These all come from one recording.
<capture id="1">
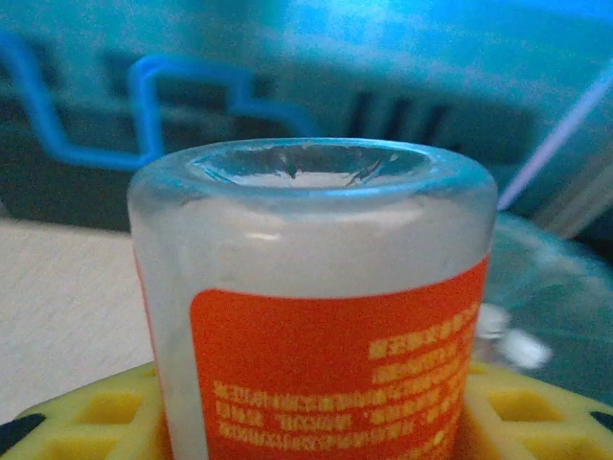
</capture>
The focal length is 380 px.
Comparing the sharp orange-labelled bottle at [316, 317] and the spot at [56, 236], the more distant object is the spot at [56, 236].
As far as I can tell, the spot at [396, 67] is 37.6 centimeters from the camera.
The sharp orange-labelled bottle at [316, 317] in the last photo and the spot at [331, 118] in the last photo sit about 40.1 centimeters from each other.
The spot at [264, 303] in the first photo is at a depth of 4.7 centimeters.
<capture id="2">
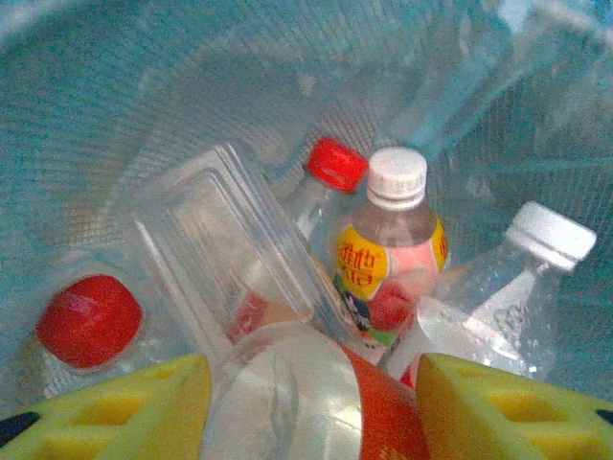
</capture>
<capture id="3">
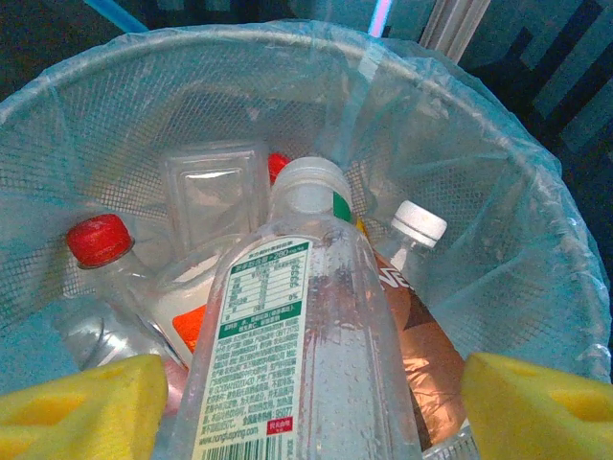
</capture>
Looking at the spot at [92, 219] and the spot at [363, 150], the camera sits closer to the spot at [92, 219].
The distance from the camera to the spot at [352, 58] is 22.0 centimeters.
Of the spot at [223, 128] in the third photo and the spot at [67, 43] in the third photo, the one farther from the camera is the spot at [67, 43] in the third photo.
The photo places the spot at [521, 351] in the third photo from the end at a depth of 33.3 centimeters.
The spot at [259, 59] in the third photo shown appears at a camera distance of 22.3 centimeters.
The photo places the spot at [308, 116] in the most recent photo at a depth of 25.7 centimeters.
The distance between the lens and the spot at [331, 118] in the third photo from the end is 42.2 centimeters.
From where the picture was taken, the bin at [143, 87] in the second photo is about 13.1 centimeters away.
